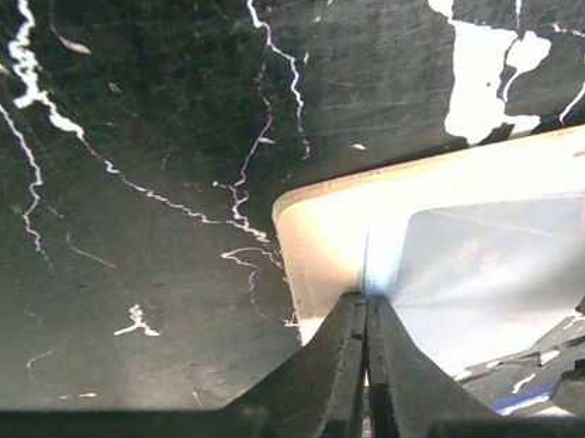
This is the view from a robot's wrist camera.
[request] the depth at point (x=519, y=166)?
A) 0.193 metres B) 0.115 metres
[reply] B)
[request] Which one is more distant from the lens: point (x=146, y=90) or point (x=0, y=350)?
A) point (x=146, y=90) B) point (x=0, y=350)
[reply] B)
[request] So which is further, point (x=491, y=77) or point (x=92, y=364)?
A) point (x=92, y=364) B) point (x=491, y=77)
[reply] A)
